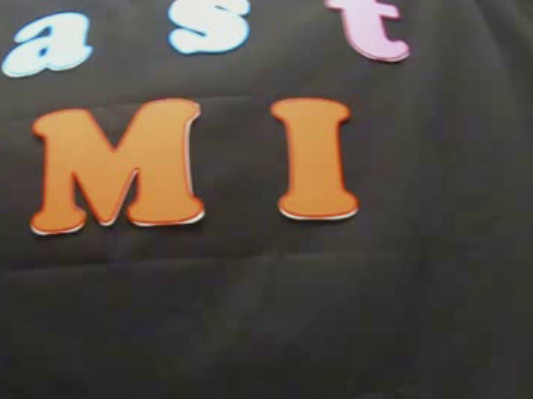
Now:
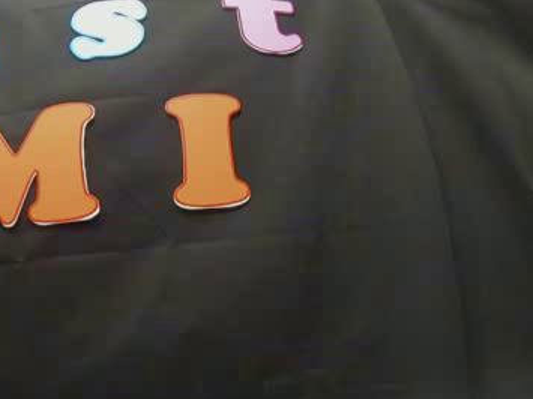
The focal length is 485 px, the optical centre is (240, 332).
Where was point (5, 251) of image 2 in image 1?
[102, 249]
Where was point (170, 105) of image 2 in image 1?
[277, 108]
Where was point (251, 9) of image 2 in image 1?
[356, 12]
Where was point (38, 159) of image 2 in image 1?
[139, 156]
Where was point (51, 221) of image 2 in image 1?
[152, 222]
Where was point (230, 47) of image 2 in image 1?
[336, 50]
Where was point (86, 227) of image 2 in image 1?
[188, 230]
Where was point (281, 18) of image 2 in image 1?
[387, 23]
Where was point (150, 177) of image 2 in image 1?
[256, 183]
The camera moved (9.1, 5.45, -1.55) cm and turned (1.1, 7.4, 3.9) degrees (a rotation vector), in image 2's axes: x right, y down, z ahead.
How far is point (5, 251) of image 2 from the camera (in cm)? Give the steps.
In image 1: (102, 249)
Lens distortion: too large to triangulate
Depth ≈ 108.0 cm
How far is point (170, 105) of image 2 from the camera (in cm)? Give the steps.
In image 1: (277, 108)
Lens distortion: too large to triangulate
Depth ≈ 112.4 cm
